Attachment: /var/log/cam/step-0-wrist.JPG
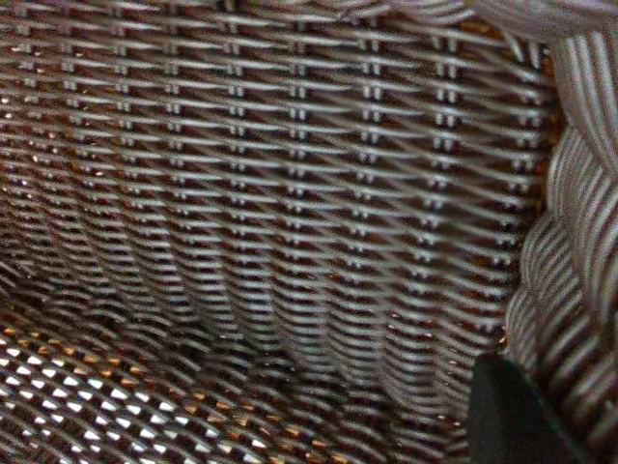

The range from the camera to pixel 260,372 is 23.5 cm.
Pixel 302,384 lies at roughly 22.9 cm from the camera.
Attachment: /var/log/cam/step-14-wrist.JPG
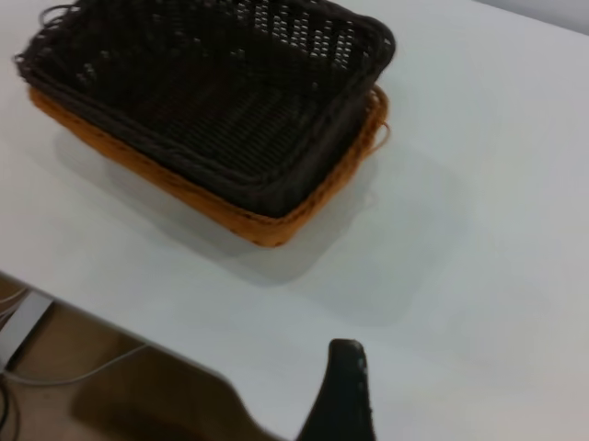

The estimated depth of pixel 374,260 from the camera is 53.4 cm.
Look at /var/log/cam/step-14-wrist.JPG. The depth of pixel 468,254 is 53.9 cm.
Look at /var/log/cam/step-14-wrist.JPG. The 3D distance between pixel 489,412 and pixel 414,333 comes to 8.6 cm.
